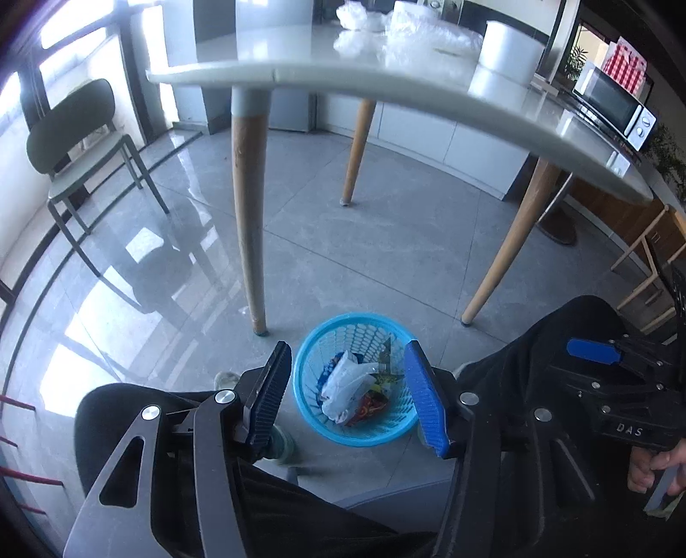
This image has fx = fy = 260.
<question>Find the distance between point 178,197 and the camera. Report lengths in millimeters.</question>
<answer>1041</answer>
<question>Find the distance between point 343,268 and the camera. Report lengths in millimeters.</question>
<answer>901</answer>
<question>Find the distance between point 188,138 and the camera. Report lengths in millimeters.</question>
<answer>1328</answer>
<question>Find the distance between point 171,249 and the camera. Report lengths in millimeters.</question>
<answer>882</answer>
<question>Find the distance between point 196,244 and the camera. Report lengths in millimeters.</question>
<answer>905</answer>
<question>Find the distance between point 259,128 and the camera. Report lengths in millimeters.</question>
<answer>262</answer>
